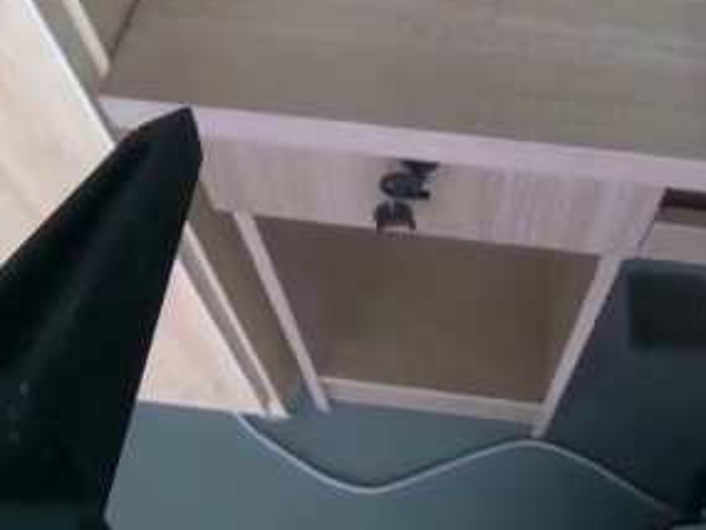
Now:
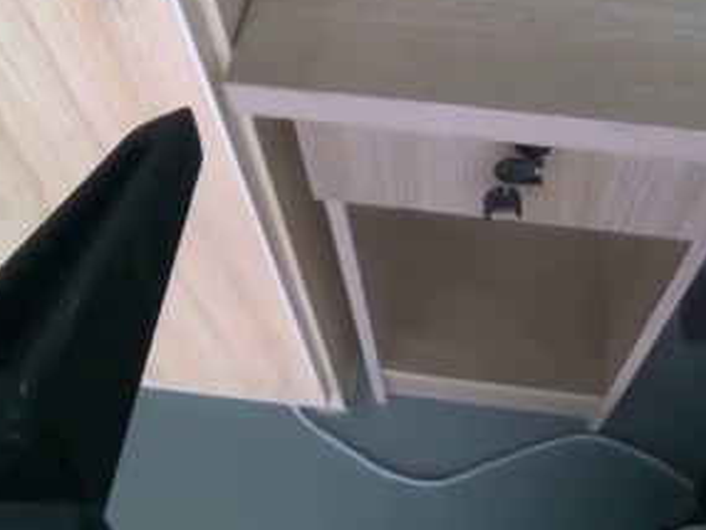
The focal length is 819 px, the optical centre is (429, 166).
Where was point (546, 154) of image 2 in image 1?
[433, 170]
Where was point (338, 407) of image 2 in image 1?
[278, 414]
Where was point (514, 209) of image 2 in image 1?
[406, 222]
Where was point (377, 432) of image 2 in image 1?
[319, 439]
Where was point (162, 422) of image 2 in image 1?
hidden
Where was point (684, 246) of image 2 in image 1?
[595, 260]
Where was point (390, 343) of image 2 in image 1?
[325, 351]
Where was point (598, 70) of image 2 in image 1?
[480, 84]
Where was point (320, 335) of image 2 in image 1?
[248, 344]
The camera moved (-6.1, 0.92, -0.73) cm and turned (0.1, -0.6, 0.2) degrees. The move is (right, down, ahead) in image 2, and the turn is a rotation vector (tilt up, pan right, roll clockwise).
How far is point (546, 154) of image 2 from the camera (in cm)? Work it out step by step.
Same point in image 1: (433, 170)
Lens distortion: small
Without the rotation = (433, 170) rotated by (-0.1, 0.6, -0.2) degrees = (442, 171)
Disparity in x = 442 - 546 = -104 px
Pixels from centre = 442 - 429 = 13 px
Depth = (focal length * move right - pixels from centre * move ahead) / disparity = (819 * (-6.1) - 13 * (-0.73)) / (-104) = (-4995.9 - (-9.49)) / (-104) = -4986.41 / (-104) = 47.9 cm
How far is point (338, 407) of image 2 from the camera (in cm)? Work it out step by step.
Same point in image 1: (278, 414)
Lens distortion: small
Without the rotation = (278, 414) rotated by (-0.1, 0.6, -0.2) degrees = (288, 416)
Disparity in x = 288 - 338 = -50 px
Pixels from centre = 288 - 429 = -141 px
Depth = (focal length * move right - pixels from centre * move ahead) / disparity = (819 * (-6.1) - (-141) * (-0.73)) / (-50) = (-4995.9 - 102.93) / (-50) = -5098.83 / (-50) = 102.0 cm
